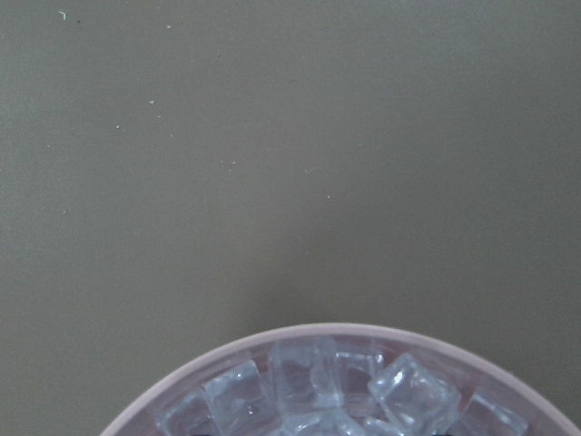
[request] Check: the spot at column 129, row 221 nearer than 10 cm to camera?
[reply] no
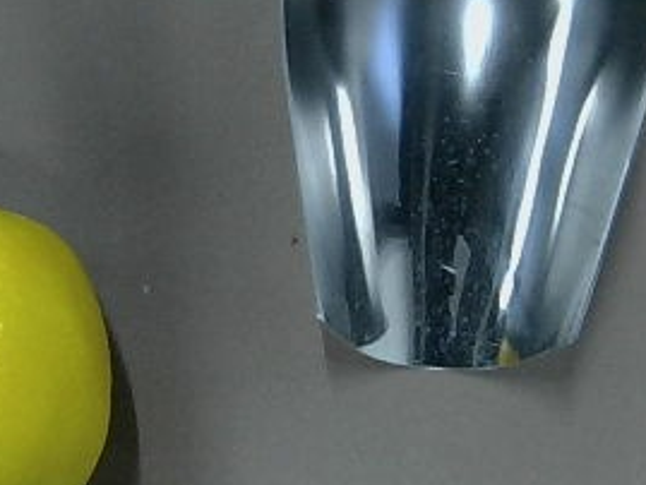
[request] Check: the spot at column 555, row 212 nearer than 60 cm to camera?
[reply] yes
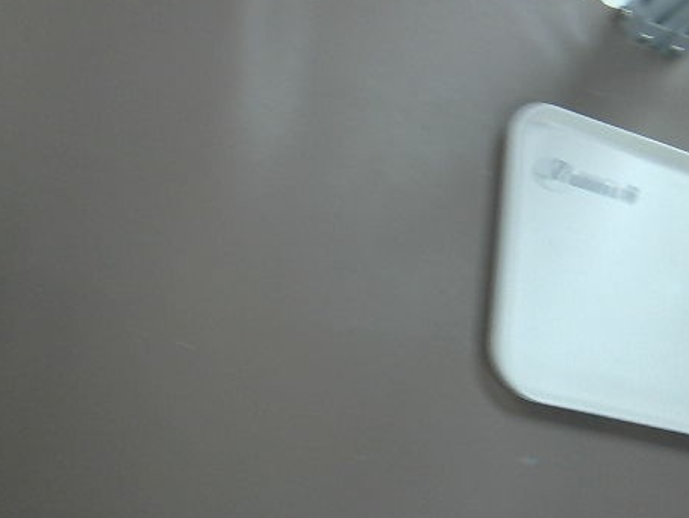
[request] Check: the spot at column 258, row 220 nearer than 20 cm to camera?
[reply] no
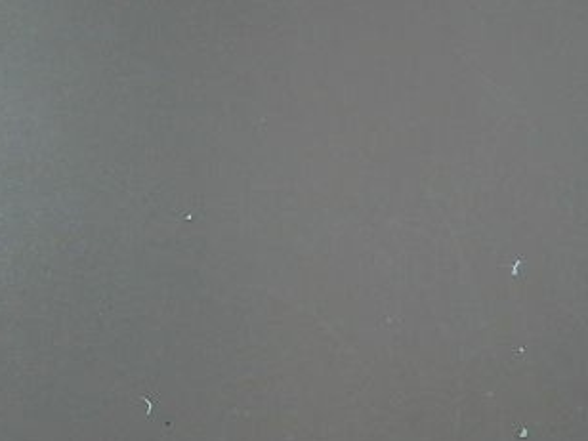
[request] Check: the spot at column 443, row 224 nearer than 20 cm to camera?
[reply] no
